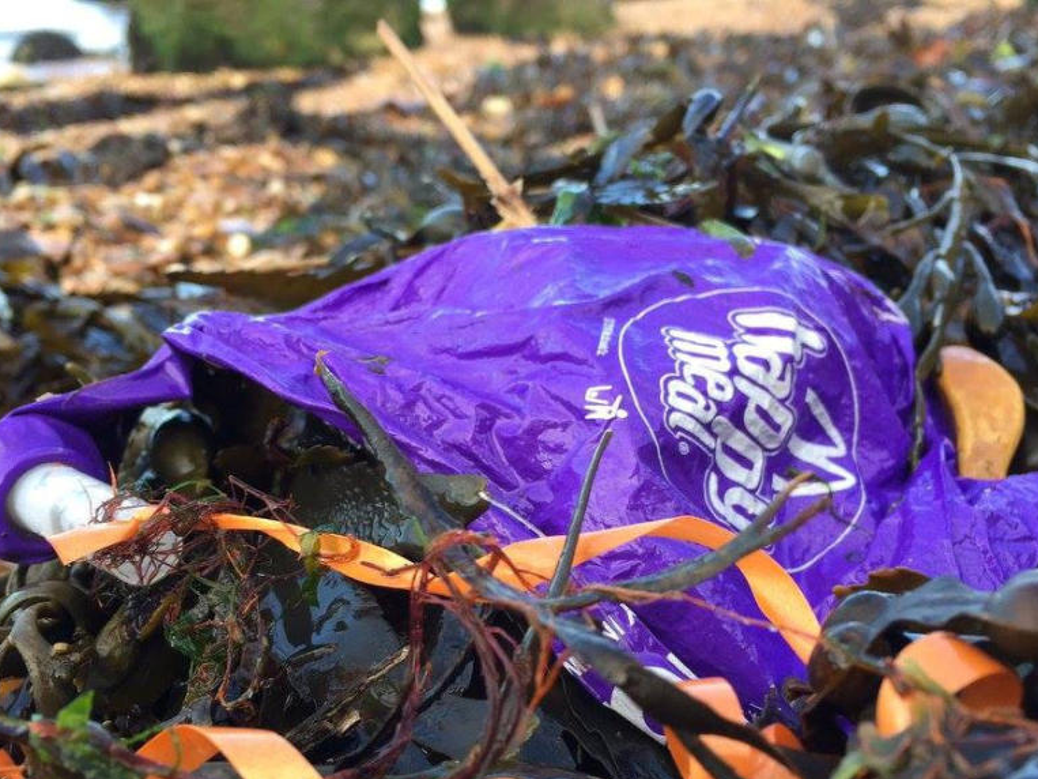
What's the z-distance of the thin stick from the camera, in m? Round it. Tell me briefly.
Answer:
0.43 meters from the camera.
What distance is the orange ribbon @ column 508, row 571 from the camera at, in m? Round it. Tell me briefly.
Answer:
About 0.29 meters.
